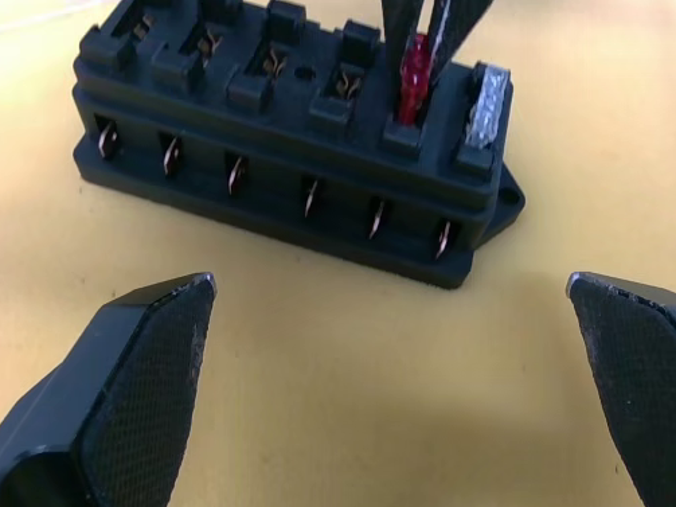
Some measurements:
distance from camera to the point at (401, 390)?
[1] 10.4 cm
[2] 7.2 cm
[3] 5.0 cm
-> [1]
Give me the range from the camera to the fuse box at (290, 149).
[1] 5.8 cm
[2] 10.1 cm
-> [2]
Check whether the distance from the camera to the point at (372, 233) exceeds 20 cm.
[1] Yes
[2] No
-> [2]
